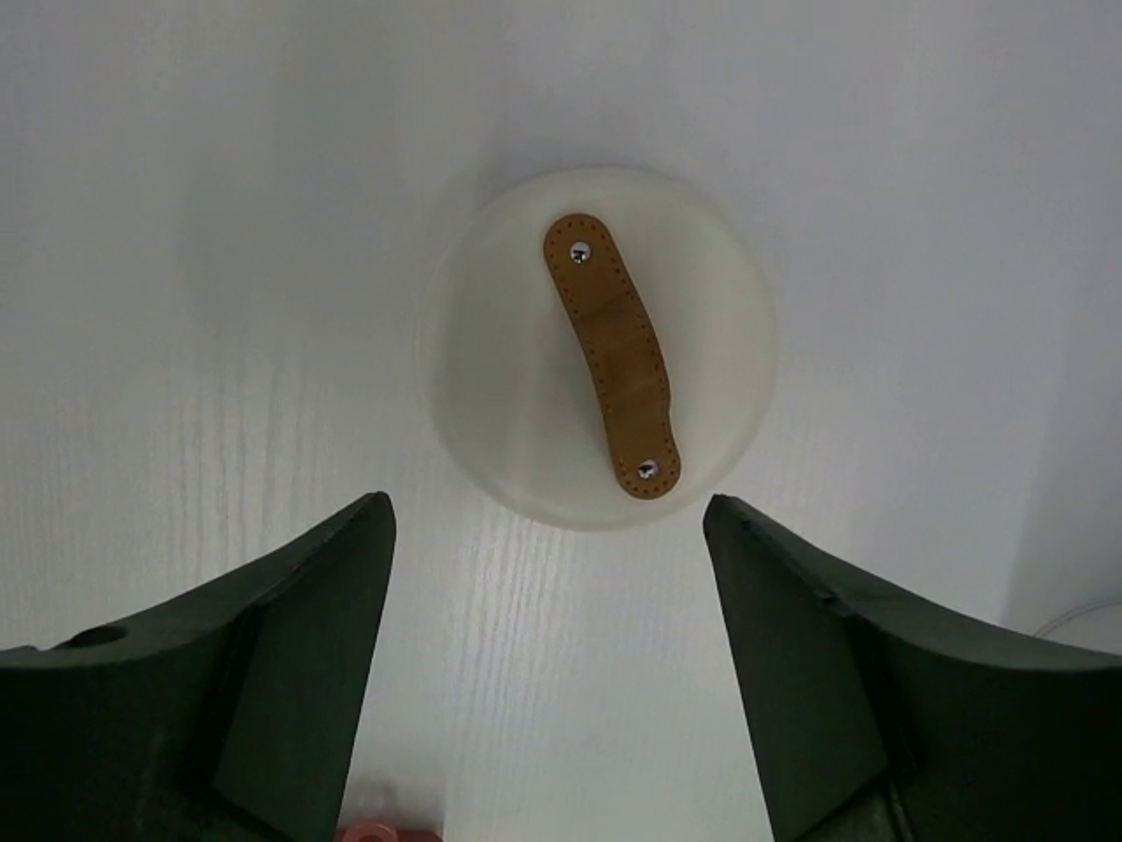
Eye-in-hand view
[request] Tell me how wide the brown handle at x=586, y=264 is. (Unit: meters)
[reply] 0.019
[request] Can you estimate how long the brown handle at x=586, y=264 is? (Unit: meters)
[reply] 0.083
